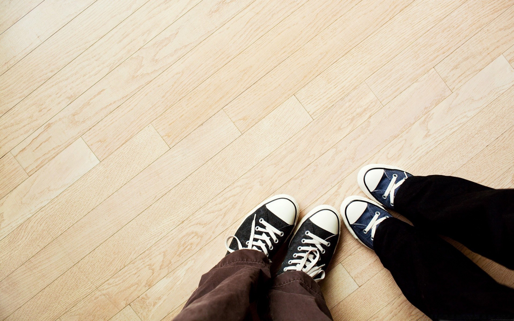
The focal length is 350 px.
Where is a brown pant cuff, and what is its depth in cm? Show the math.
Position in the image: (244, 258)
Edge pixels: (212, 267), (267, 256)
Span in pixels = sqrt((267 - 212)^2 + (267 - 256)^2) = 56 px
Physical span ≈ 15.0 cm
Distance from the camera = focal length * physical span / span in pixels = 350 * 15.0 / 56 = 93.8 cm
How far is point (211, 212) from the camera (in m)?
1.082
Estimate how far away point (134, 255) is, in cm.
108.4
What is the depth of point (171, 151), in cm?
109.1
